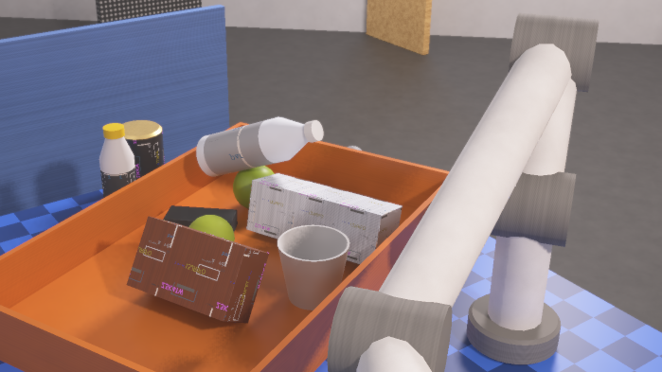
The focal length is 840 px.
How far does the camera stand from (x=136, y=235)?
1.22 m

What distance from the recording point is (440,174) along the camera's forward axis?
1267mm

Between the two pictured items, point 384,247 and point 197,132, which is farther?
point 197,132

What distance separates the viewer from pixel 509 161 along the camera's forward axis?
0.82m

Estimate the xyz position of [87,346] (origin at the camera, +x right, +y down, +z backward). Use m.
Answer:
(-0.254, 0.168, -0.868)

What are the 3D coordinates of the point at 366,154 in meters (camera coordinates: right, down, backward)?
(0.055, -0.049, -1.321)

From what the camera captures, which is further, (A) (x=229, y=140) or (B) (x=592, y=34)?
(A) (x=229, y=140)

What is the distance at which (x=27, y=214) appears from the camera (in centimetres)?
128.1

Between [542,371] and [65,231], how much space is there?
630 mm

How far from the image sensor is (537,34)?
938 millimetres

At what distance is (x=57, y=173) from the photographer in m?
1.66

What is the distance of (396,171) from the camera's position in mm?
1305

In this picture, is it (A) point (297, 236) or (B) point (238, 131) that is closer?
(A) point (297, 236)

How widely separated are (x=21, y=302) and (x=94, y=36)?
692mm

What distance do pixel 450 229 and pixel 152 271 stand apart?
432mm

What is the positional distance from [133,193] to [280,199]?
0.22m

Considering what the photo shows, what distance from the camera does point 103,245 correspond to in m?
1.18
